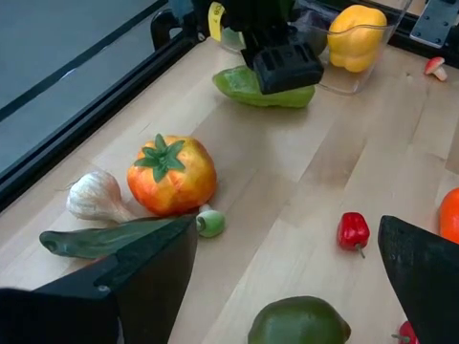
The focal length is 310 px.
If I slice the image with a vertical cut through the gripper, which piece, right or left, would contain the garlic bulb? left
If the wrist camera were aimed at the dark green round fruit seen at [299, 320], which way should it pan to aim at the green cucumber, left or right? left
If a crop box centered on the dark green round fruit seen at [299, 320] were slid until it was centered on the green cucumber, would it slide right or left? left
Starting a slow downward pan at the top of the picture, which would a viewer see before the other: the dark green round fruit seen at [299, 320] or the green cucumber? the green cucumber
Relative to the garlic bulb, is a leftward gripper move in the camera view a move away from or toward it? toward
